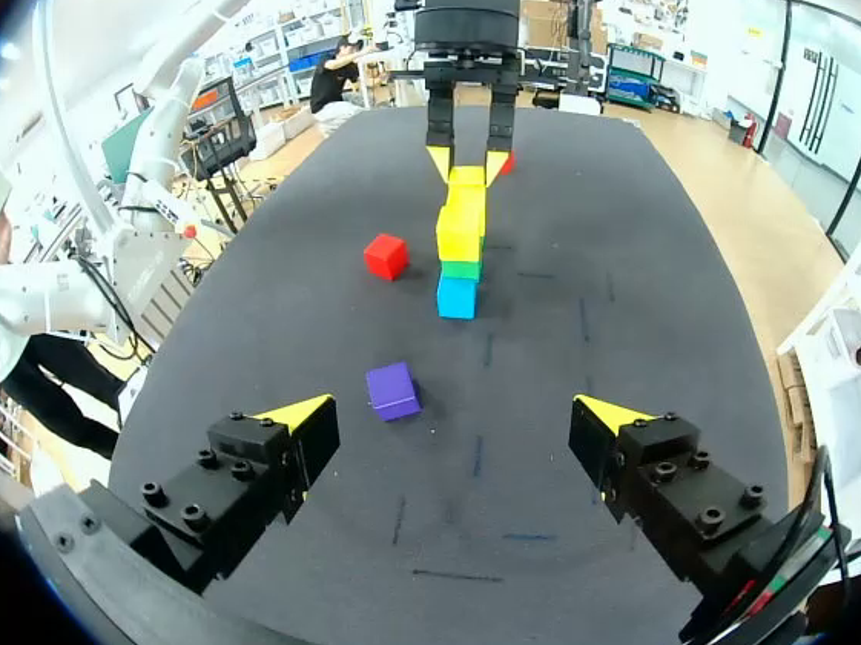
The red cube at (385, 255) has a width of 40 millimeters.
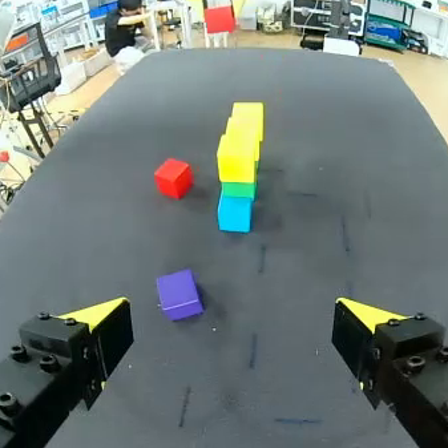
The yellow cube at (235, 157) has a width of 31 millimeters.
